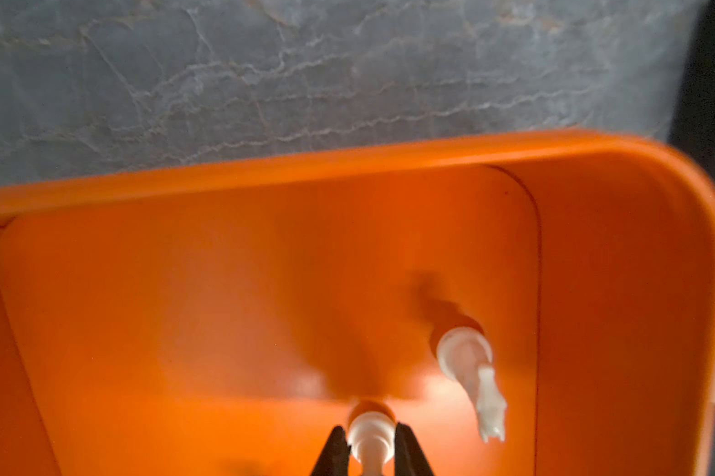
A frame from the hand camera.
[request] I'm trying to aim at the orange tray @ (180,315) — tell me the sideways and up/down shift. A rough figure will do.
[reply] Move 7 centimetres left and 3 centimetres up to align with the orange tray.
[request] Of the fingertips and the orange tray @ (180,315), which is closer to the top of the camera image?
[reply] The orange tray @ (180,315) is closer to the top edge than the fingertips.
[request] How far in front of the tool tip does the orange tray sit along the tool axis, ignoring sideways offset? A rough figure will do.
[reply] 3 centimetres from the fingertips.
